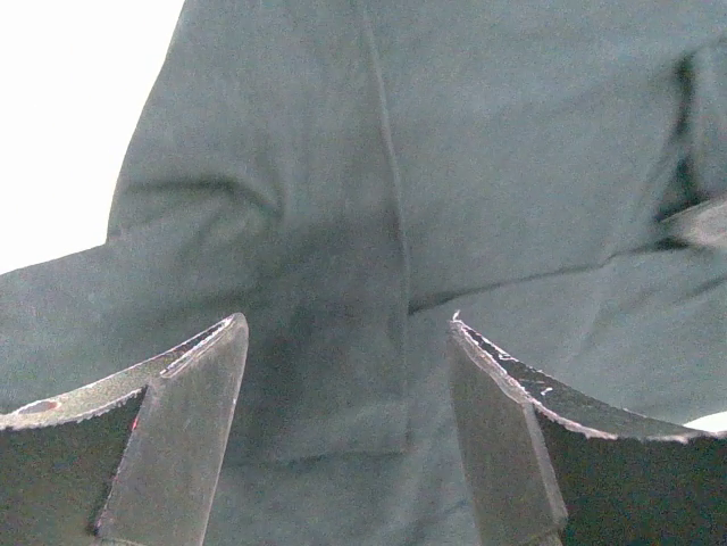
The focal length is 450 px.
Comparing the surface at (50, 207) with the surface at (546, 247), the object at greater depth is the surface at (546, 247).
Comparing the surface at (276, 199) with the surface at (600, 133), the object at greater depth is the surface at (600, 133).
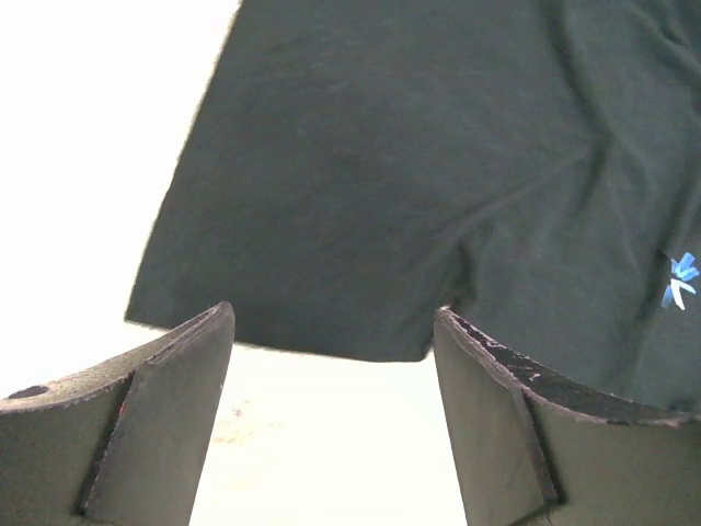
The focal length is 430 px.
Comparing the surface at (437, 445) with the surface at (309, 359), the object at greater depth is the surface at (437, 445).
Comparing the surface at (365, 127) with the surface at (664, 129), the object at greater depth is the surface at (664, 129).
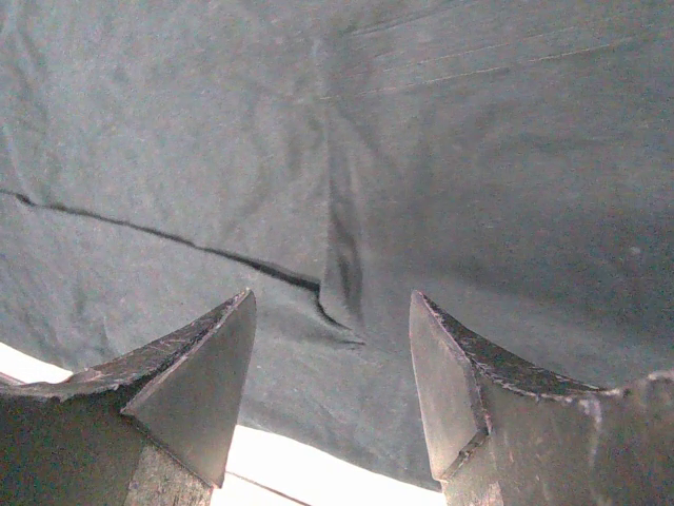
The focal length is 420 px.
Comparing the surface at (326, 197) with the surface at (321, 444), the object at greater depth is the surface at (321, 444).
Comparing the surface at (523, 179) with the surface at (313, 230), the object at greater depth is the surface at (313, 230).
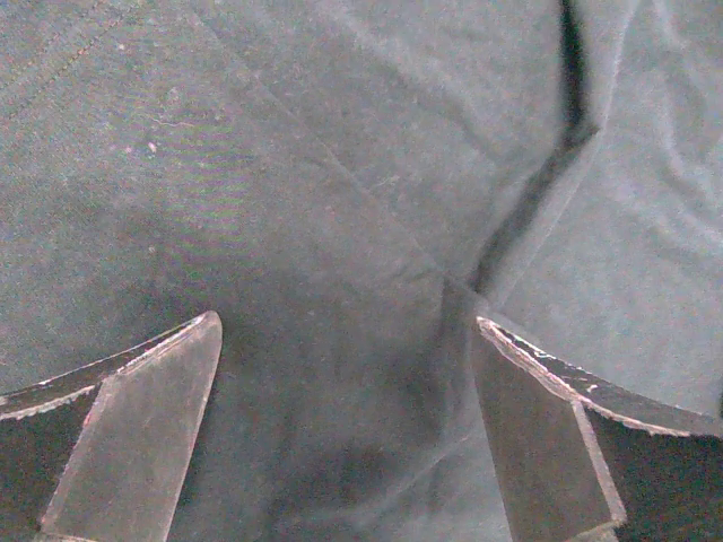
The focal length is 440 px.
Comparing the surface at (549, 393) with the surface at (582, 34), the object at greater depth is the surface at (582, 34).
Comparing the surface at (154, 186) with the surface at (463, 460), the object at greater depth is the surface at (463, 460).
